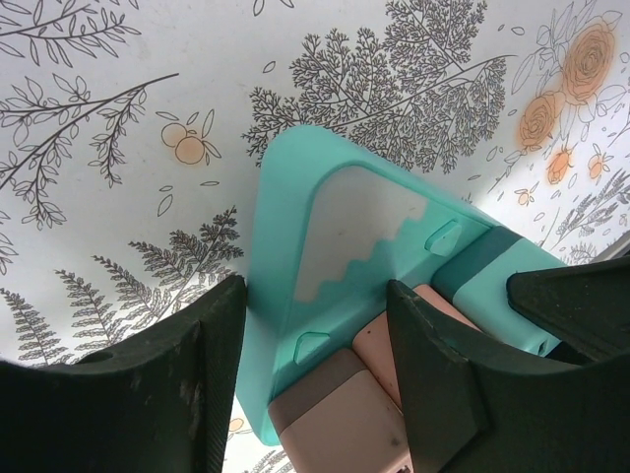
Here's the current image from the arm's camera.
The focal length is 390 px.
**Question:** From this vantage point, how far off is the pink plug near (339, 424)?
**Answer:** 13.0 cm

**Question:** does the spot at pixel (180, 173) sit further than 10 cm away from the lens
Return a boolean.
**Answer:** true

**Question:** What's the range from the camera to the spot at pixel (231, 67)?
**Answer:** 13.3 cm

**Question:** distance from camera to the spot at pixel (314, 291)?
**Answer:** 12.8 cm

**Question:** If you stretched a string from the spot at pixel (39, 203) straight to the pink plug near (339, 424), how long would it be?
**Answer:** 12.3 cm

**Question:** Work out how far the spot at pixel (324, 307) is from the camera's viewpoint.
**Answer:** 13.5 cm

